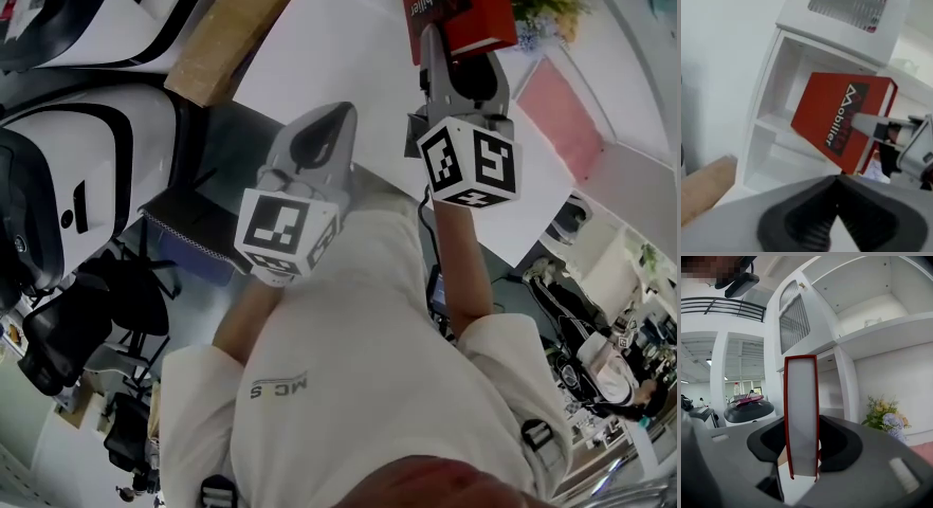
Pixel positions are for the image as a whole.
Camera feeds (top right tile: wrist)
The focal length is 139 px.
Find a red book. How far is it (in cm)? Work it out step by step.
Pixel: (840, 115)
Edge pixels: (825, 155), (857, 74)
Apparent size = sqrt((857 - 825)^2 + (155 - 74)^2) = 87 px
Actual size: about 16.8 cm
Distance from the camera = focal length * actual size / apparent size = 139 * 16.8 / 87 = 26.8 cm
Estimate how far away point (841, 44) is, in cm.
31.3
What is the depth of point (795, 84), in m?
0.56
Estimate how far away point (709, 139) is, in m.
0.60
